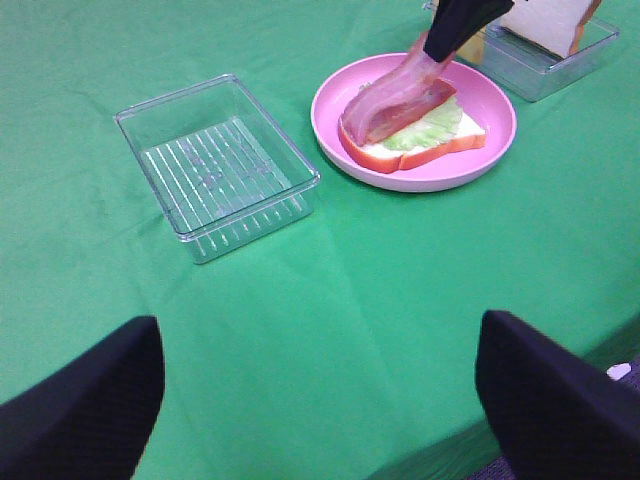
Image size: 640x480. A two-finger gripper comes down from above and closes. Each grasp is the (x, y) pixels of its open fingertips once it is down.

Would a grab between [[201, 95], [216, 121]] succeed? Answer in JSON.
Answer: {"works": true}

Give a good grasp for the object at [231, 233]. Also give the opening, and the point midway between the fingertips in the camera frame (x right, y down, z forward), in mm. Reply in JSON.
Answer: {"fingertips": [[254, 156], [298, 140]], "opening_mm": 49, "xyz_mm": [-42, -71, 500]}

